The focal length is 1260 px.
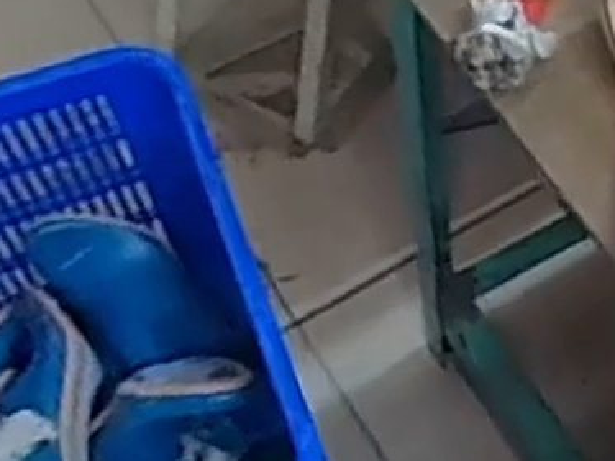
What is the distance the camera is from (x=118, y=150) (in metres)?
1.17

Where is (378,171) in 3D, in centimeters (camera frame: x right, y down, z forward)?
(9.8, -8.1, 175.7)

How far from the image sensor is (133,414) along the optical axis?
100.9 cm

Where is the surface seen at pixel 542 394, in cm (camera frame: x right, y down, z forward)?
(26.2, 18.5, 140.4)

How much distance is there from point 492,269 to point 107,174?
465 millimetres

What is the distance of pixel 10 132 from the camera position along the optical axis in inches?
45.16

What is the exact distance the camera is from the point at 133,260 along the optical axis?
1177 mm

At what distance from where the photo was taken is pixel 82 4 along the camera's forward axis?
195.2cm

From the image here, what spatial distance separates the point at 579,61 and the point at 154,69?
1.278 feet

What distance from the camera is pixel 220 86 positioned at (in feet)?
6.06

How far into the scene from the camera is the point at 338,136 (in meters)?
1.76

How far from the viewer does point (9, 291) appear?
3.869 ft

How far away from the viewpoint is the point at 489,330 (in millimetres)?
1398

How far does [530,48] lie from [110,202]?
547 millimetres

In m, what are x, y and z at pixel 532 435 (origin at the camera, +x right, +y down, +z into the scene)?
(0.243, 0.224, 1.365)
